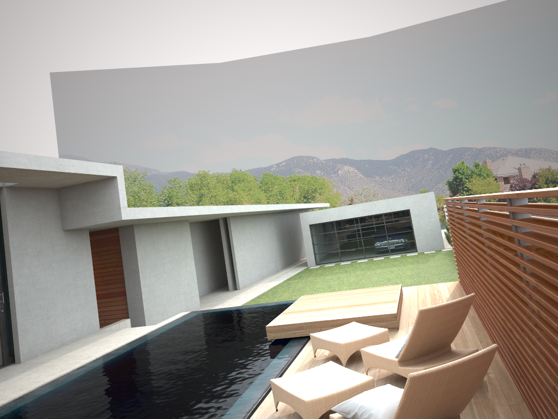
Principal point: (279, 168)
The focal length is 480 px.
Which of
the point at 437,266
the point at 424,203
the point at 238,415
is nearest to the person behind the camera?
the point at 238,415

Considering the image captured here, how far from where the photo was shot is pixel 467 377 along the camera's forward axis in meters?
2.98

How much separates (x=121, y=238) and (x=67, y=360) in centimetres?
500

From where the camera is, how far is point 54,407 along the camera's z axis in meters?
5.90

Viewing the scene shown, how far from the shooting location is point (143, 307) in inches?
504

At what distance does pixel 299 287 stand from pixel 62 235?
371 inches

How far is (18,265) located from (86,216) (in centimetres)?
165

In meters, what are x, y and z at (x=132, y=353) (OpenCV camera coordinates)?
(-2.49, 3.13, 8.19)

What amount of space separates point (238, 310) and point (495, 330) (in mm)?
6605

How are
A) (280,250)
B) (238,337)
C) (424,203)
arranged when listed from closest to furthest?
(238,337)
(424,203)
(280,250)

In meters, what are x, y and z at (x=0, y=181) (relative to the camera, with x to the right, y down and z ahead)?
(-4.97, 0.23, 8.58)

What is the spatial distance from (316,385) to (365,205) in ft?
66.3

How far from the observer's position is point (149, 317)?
12982mm

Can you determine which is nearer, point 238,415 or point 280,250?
point 238,415

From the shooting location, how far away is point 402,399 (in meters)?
2.81

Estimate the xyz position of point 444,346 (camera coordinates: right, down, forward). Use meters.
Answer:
(1.69, 1.80, 4.90)

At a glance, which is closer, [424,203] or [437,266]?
[437,266]

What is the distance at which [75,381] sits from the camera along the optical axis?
22.8 ft

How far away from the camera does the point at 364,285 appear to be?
15507mm

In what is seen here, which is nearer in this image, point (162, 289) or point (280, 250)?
point (162, 289)

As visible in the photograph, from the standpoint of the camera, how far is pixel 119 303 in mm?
13295

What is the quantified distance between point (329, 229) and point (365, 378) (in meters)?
20.6

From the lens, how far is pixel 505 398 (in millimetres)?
4135
